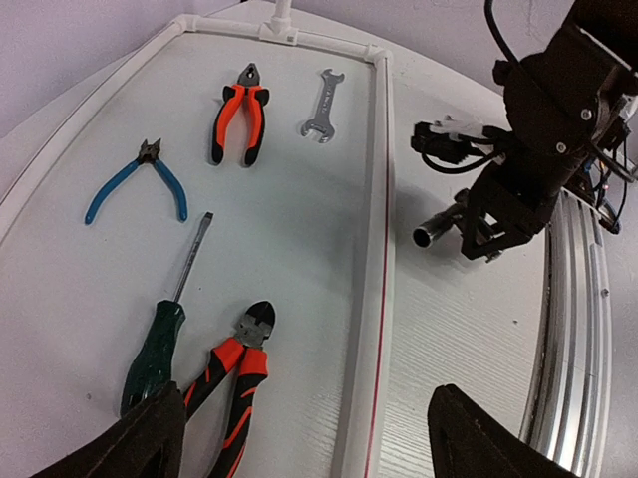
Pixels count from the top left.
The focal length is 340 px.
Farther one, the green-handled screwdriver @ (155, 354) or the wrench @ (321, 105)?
wrench
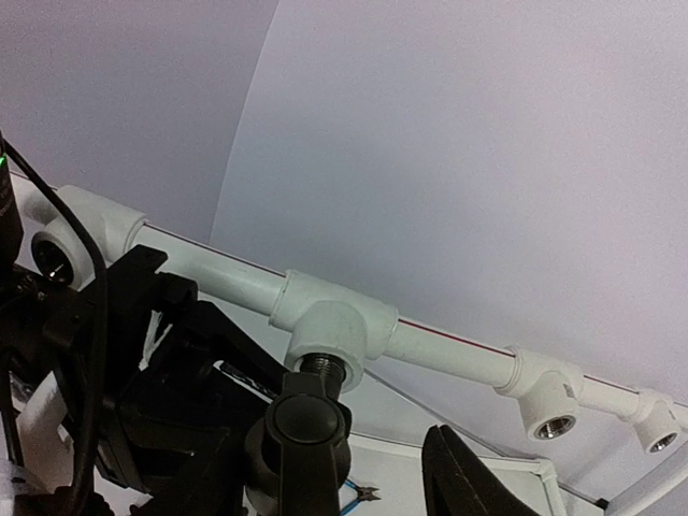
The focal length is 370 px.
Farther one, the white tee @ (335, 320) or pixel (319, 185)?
pixel (319, 185)
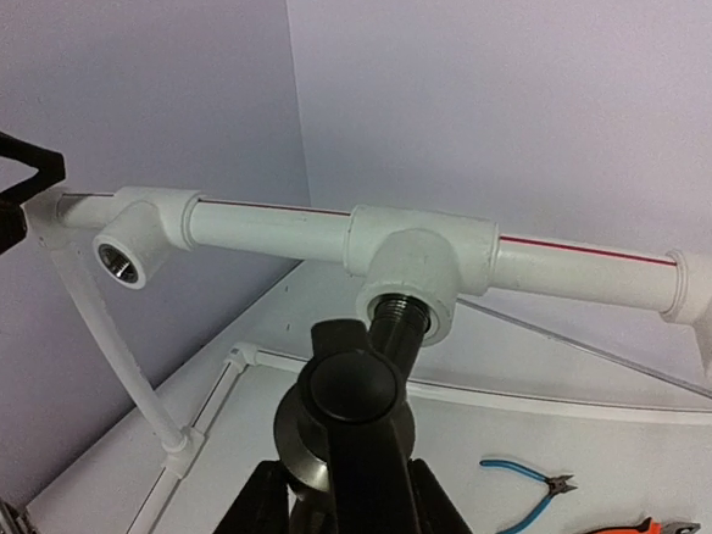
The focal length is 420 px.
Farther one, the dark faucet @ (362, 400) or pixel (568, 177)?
pixel (568, 177)
